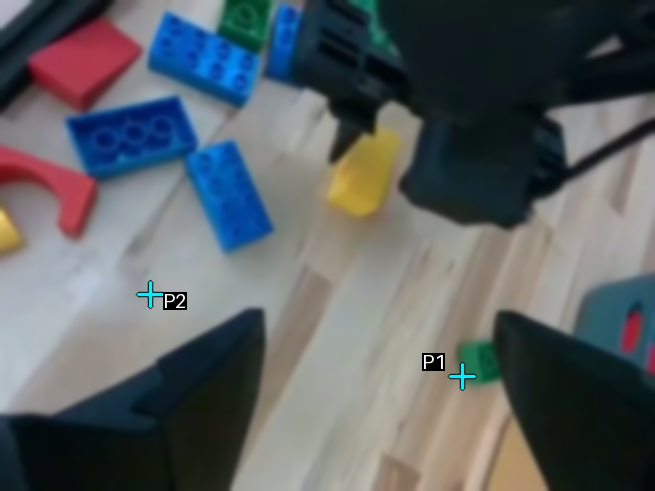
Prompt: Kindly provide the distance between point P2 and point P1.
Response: 246 mm

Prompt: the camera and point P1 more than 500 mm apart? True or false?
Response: false

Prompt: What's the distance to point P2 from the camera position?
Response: 266 mm

